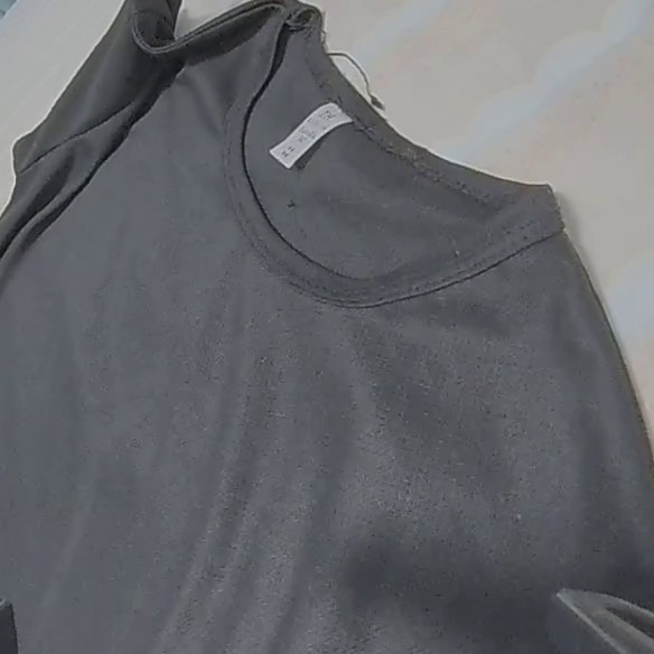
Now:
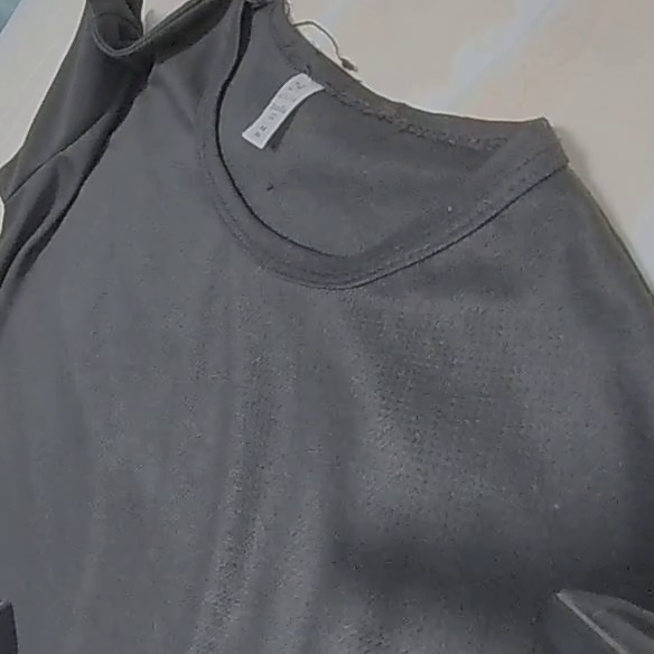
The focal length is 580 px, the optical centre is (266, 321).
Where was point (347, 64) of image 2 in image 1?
[376, 102]
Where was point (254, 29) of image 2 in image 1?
[288, 50]
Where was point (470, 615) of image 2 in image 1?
[436, 602]
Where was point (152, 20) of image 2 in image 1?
[189, 23]
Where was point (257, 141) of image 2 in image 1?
[283, 160]
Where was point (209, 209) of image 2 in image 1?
[228, 215]
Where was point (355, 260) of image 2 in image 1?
[364, 283]
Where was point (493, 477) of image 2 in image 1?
[467, 486]
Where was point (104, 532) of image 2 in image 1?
[93, 503]
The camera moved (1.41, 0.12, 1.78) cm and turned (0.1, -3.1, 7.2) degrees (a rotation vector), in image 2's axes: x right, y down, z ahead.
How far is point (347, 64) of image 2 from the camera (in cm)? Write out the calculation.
In image 1: (376, 102)
Lens distortion: too large to triangulate
Depth by eye ≈ 19.4 cm
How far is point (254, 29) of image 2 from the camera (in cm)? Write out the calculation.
In image 1: (288, 50)
Lens distortion: too large to triangulate
Depth by eye ≈ 24.1 cm
